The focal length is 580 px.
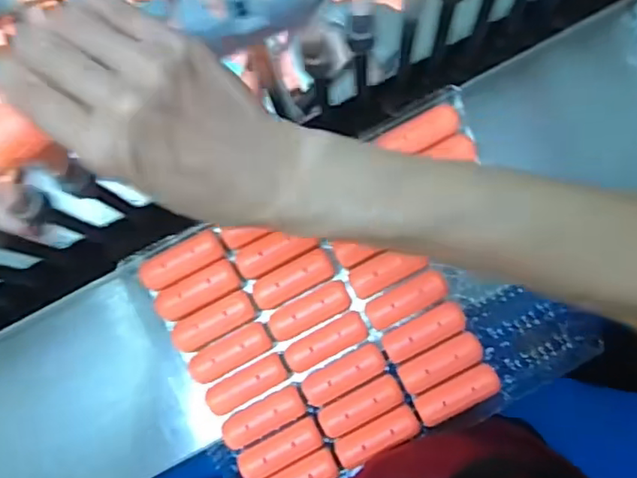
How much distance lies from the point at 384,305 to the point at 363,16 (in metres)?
0.24

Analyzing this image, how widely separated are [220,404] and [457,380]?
8.37 inches

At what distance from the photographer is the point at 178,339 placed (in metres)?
0.52

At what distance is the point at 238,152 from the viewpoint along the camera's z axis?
264 millimetres

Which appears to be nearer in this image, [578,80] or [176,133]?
[176,133]

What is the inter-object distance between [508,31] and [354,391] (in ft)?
1.18

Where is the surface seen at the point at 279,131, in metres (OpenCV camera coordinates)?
(-0.017, -0.048, 0.270)

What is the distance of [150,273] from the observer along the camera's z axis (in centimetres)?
52.6

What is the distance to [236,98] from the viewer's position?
0.878ft

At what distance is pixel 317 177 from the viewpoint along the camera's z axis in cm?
27.2

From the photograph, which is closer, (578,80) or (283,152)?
(283,152)

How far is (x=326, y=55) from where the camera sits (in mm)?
423

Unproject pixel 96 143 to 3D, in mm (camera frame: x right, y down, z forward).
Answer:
(-91, -38, 249)

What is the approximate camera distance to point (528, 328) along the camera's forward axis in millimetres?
506

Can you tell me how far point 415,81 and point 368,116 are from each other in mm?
55

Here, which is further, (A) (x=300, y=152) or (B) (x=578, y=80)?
(B) (x=578, y=80)

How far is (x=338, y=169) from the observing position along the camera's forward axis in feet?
0.90

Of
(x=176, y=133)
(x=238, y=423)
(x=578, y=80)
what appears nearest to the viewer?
(x=176, y=133)

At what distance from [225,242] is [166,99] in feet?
0.99

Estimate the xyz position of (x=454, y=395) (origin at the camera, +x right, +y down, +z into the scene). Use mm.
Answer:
(122, 141, 499)

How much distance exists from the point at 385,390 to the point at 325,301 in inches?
3.78

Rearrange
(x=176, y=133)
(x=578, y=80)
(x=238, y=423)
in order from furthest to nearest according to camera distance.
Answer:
(x=578, y=80) → (x=238, y=423) → (x=176, y=133)

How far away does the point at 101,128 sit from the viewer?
0.814 ft
